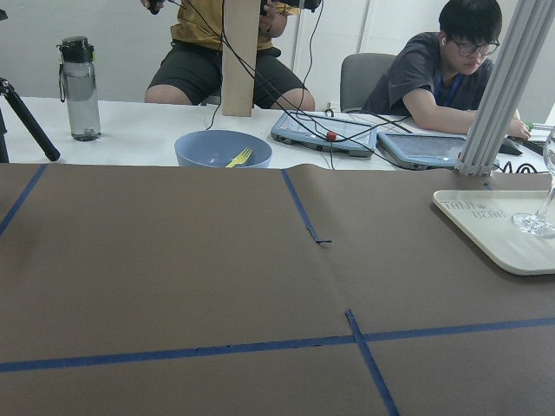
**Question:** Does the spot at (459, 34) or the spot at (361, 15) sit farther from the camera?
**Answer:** the spot at (361, 15)

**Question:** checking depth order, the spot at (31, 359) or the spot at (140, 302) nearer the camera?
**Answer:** the spot at (31, 359)

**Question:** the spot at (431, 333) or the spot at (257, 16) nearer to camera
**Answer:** the spot at (431, 333)

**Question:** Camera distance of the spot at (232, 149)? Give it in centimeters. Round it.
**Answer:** 89 centimeters

